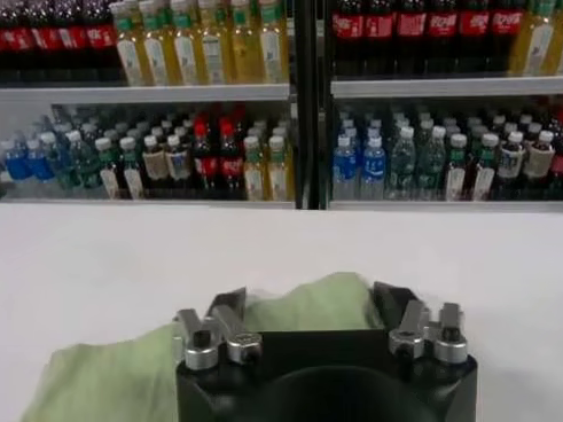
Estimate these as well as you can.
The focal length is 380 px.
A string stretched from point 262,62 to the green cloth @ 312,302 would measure 84.9 cm.
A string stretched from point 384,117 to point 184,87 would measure 58.3 cm.
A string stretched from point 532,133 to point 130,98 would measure 106.4 cm.
